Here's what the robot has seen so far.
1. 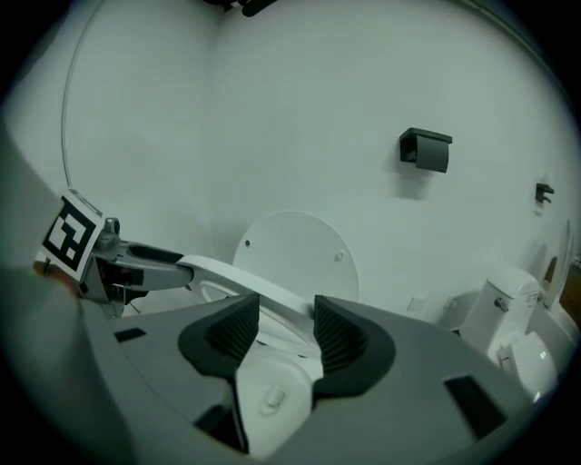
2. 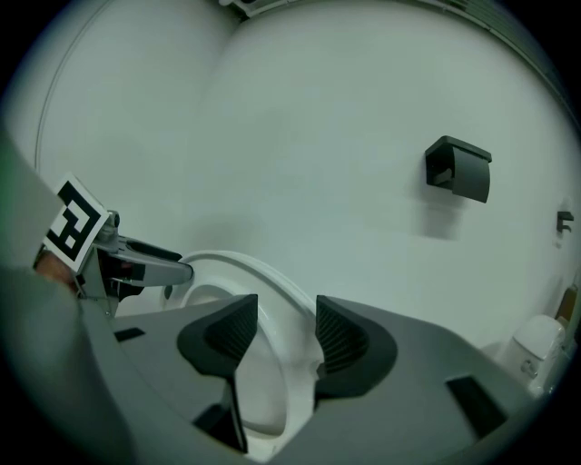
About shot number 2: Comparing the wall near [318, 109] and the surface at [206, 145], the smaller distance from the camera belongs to the wall near [318, 109].
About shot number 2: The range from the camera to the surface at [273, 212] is 45 centimeters.
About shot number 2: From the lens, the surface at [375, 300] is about 34 centimeters away.
